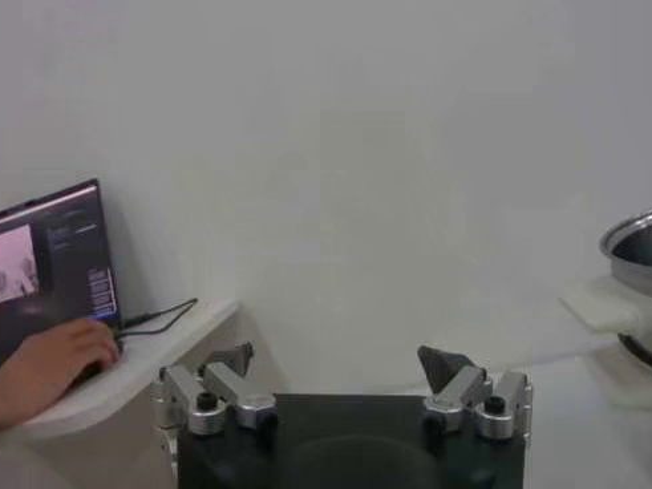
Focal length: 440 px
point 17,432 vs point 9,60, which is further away point 9,60
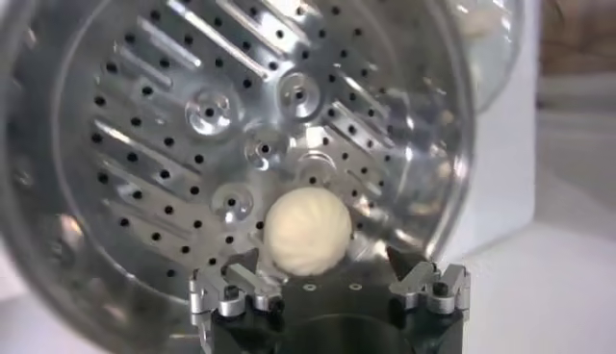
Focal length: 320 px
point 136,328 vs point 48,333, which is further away point 48,333
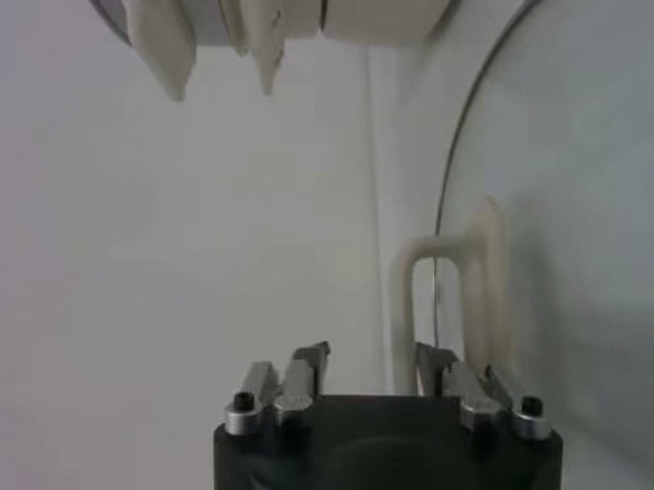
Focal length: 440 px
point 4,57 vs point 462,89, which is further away point 4,57
